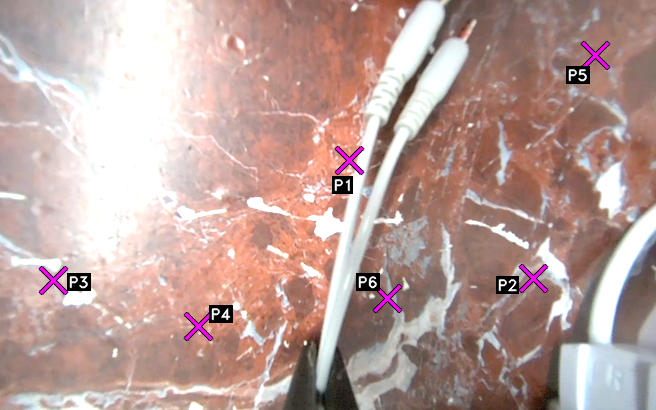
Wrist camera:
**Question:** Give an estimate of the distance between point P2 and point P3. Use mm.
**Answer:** 177 millimeters.

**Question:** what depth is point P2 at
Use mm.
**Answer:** 115 millimeters.

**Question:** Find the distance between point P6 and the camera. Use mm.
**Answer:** 101 millimeters.

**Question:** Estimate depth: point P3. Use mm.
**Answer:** 76 millimeters.

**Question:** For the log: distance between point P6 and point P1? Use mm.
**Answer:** 51 millimeters.

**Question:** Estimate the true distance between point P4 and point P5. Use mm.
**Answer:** 177 millimeters.

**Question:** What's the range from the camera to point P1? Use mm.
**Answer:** 92 millimeters.

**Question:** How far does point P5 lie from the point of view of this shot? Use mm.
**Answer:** 108 millimeters.

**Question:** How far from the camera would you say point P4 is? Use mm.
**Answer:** 87 millimeters.

